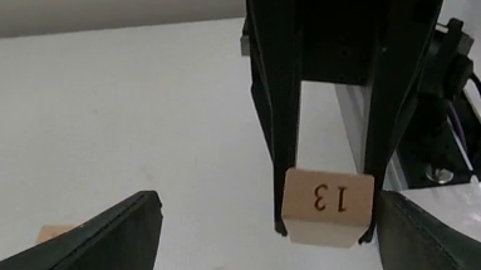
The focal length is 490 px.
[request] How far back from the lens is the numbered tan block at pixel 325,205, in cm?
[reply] 14.8 cm
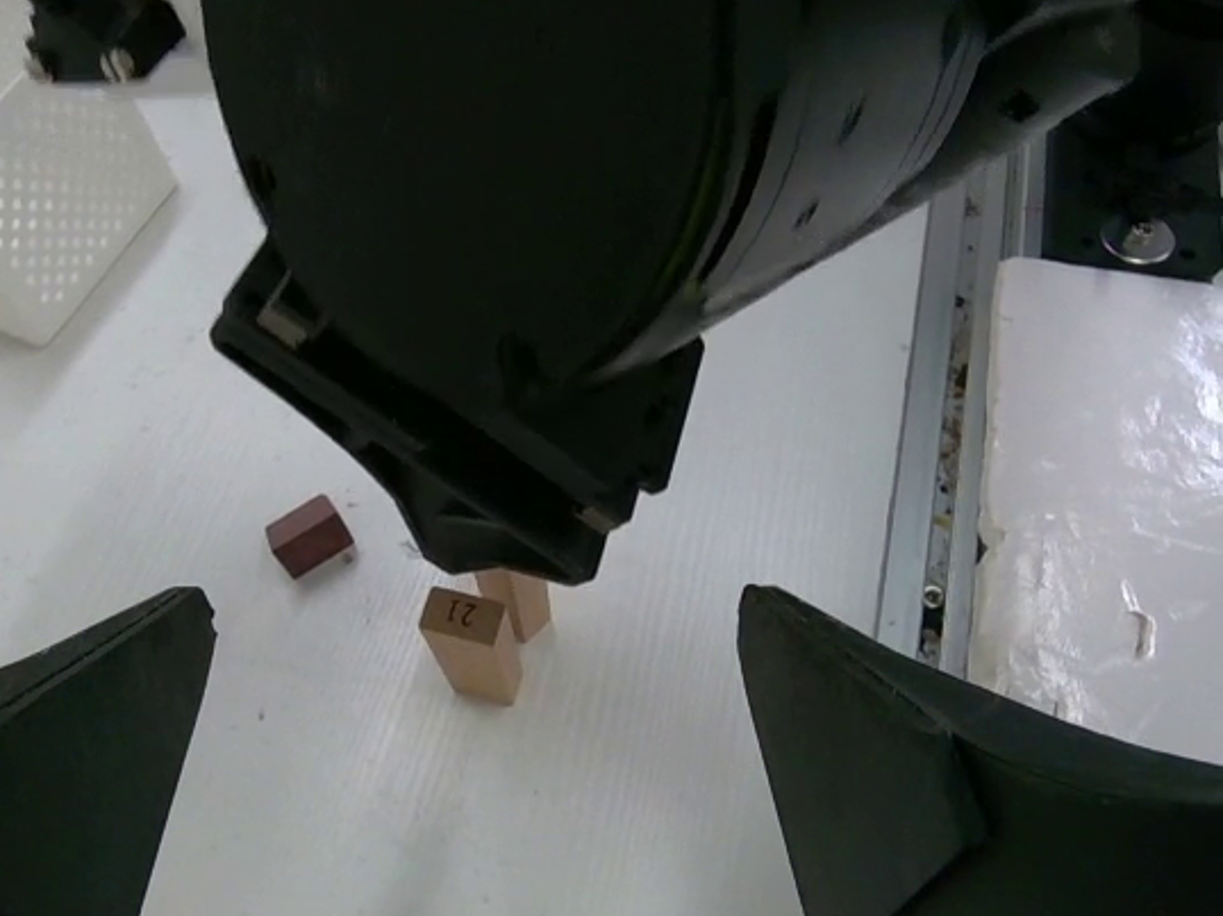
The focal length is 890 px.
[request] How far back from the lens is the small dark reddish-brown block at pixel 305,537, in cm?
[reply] 35.1 cm
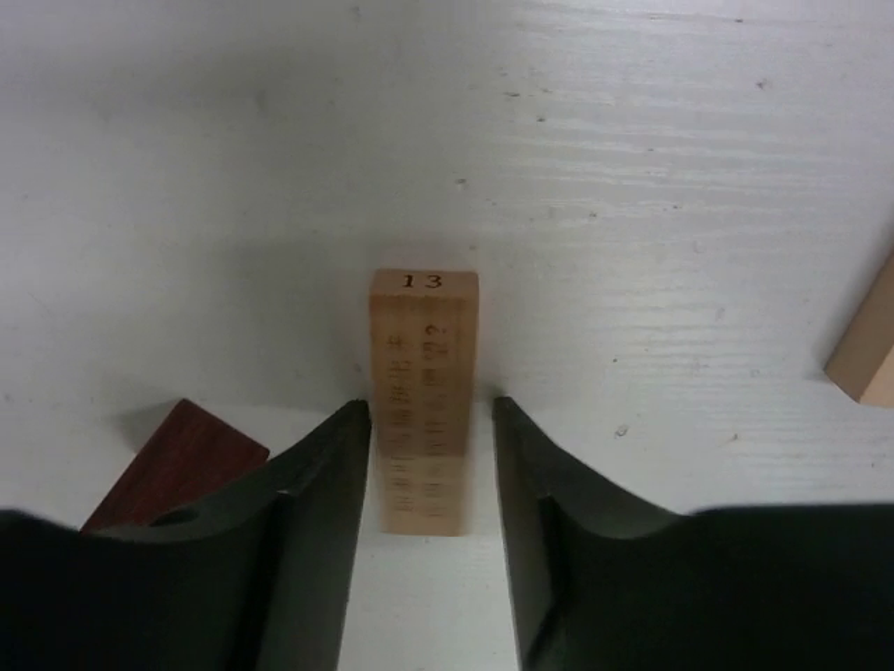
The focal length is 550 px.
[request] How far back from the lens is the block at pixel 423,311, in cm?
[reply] 12.4 cm
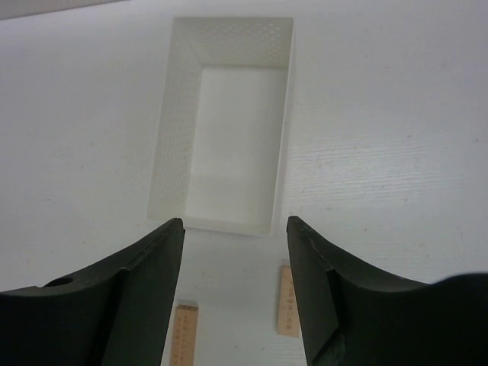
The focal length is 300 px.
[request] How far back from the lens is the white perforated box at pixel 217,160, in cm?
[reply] 37.5 cm
